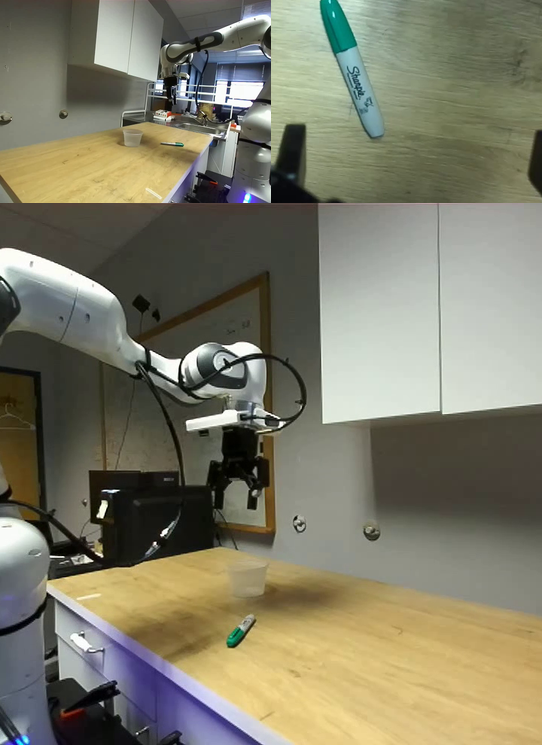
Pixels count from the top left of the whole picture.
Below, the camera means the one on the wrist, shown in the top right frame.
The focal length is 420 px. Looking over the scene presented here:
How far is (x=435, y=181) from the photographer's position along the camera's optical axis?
43.3cm

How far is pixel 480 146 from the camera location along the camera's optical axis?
43.2cm

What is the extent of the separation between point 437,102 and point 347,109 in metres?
0.09

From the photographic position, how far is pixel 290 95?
1.319 ft

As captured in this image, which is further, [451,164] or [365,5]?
[451,164]

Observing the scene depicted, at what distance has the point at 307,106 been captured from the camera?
1.331 ft

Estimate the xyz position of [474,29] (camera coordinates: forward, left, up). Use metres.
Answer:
(0.412, -0.061, 0.068)

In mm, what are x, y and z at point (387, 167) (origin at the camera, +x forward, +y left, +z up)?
(425, 19, -66)

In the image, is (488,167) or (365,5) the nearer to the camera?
(365,5)

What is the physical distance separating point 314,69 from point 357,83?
0.148ft

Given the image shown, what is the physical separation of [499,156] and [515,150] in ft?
0.05

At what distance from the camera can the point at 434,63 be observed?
0.41 m

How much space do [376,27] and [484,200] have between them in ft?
0.67

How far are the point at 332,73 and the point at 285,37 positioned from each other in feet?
0.19

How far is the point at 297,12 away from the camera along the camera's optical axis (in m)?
0.39

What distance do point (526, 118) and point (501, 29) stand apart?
0.09 m

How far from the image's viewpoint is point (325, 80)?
0.40 m

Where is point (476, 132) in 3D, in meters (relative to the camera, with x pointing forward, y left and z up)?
(0.429, -0.066, -0.030)

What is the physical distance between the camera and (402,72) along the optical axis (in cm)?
41.1

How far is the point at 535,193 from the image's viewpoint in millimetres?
446
